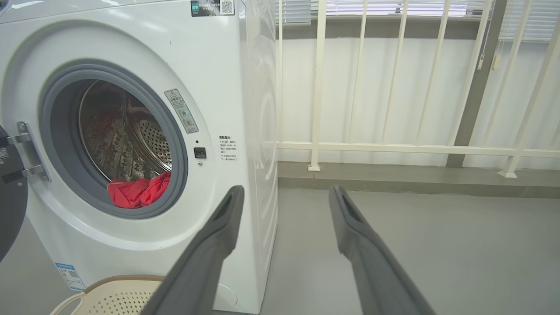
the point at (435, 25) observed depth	104.5cm
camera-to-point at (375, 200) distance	113.3cm
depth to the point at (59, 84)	39.2cm
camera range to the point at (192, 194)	45.3cm
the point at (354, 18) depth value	108.6cm
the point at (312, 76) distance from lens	121.0cm
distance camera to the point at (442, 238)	84.7cm
